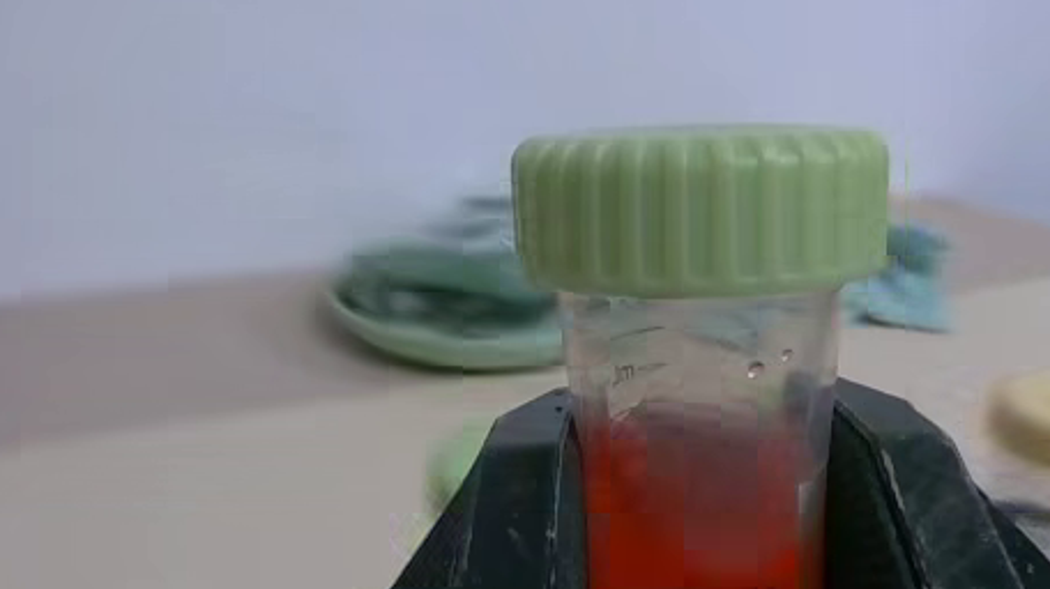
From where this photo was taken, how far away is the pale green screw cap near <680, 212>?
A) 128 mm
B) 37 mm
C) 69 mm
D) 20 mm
C
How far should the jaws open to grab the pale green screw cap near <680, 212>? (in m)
0.013 m
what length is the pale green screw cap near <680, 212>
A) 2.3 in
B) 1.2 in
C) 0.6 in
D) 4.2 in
B
